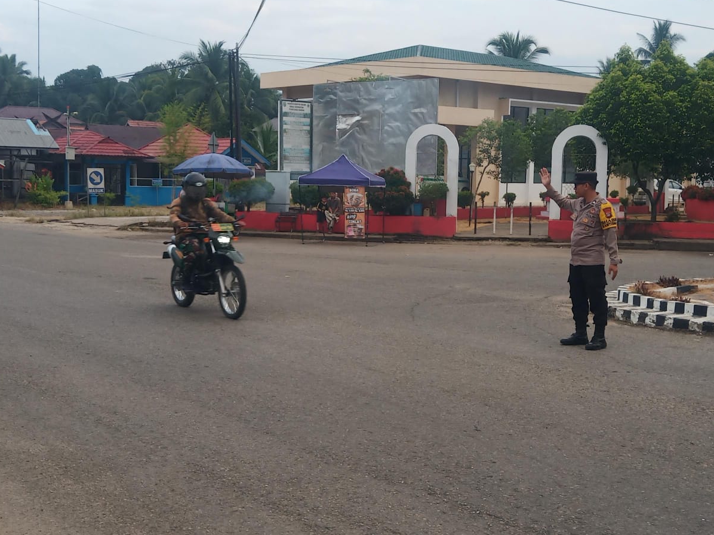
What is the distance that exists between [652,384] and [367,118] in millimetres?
26712

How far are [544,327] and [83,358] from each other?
5.10 metres

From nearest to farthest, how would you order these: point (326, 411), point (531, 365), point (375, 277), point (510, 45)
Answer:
point (326, 411)
point (531, 365)
point (375, 277)
point (510, 45)

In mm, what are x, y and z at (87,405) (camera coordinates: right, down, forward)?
(-1972, 1009, 6265)

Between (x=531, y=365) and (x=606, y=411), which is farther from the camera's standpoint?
(x=531, y=365)

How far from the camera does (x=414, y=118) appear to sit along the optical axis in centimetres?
3206

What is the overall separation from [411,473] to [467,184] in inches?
1447

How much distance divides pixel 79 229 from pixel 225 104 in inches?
1119

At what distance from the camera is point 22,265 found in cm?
1550

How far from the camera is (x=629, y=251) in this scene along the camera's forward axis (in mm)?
21982

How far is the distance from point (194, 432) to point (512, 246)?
61.7 feet

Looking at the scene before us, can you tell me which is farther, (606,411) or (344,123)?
(344,123)

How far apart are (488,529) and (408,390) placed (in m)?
2.66

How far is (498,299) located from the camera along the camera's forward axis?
12.3 meters

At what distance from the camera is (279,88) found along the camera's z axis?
157 feet

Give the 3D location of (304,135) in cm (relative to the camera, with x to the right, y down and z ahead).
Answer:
(-207, -525, 3382)

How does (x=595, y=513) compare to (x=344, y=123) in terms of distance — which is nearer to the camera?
(x=595, y=513)

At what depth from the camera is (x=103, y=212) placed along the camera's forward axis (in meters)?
39.7

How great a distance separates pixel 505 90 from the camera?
1751 inches

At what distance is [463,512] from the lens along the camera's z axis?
4239mm

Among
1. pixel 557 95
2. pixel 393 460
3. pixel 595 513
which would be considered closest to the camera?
pixel 595 513

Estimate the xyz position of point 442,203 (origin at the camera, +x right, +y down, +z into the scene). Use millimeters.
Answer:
(2699, -2031, 26672)

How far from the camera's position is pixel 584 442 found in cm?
536
